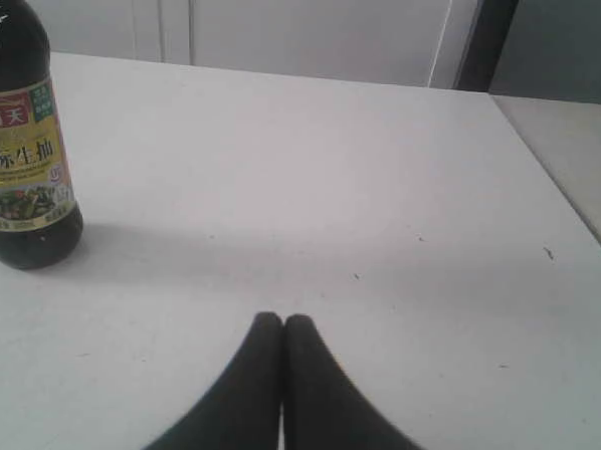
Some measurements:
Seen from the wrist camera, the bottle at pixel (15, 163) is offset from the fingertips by 0.16m left.
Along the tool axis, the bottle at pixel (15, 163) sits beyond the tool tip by 0.19m.
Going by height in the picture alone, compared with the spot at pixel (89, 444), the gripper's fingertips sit higher.
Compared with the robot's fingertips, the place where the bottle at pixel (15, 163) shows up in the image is higher.
